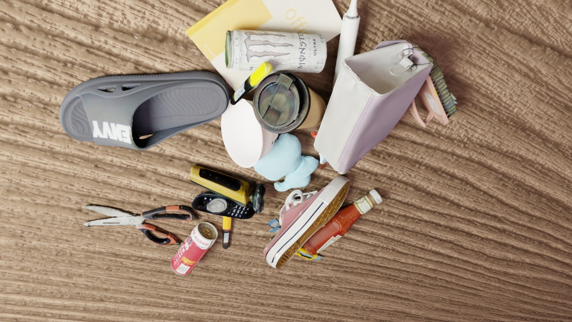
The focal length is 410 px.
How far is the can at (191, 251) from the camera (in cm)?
90.1
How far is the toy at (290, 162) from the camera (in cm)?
78.8
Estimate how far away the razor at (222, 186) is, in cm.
79.9
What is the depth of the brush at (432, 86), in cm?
72.8
